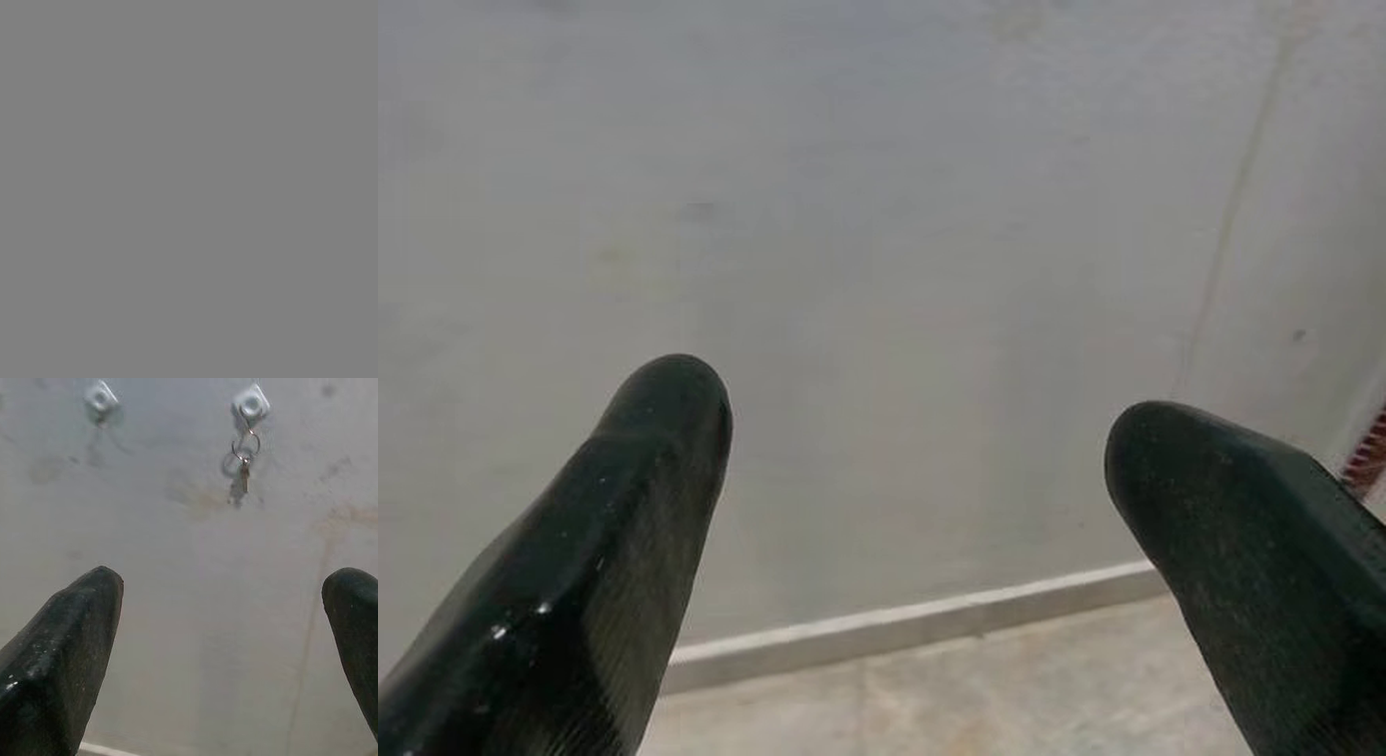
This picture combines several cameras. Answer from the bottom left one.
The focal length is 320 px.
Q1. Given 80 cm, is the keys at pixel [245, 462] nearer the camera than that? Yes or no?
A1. Yes.

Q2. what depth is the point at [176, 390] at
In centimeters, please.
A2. 47.0 cm.

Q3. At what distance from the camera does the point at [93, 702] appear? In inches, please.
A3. 3.1 in.

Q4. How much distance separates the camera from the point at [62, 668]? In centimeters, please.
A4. 6.2 cm.

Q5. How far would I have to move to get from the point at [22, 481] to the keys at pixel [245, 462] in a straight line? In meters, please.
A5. 0.414 m.

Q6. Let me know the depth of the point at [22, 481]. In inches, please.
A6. 23.6 in.

